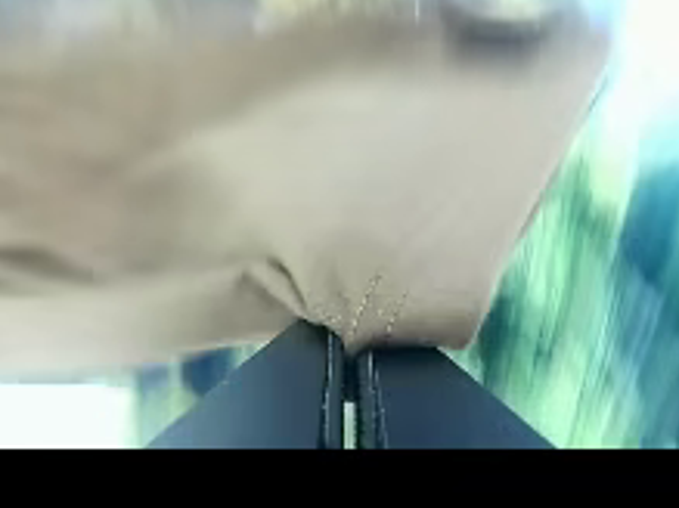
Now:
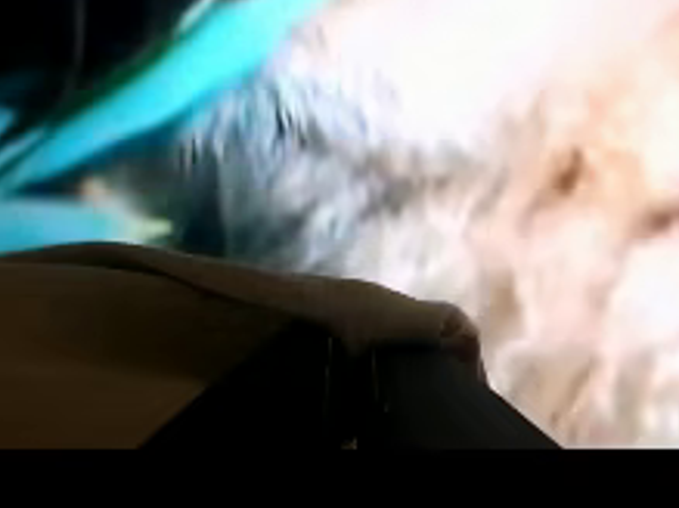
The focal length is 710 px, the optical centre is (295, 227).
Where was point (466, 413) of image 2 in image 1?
on the gripper
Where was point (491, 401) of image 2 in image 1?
on the gripper
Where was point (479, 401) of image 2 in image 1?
on the gripper
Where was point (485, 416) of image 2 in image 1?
on the gripper
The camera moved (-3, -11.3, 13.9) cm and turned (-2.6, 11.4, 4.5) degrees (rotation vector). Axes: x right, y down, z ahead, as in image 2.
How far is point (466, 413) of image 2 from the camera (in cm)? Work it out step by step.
In image 1: it moves with the camera, so can't triangulate
Estimated depth ≈ 11.3 cm
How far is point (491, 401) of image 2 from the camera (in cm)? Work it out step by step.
In image 1: it moves with the camera, so can't triangulate
Estimated depth ≈ 11.8 cm
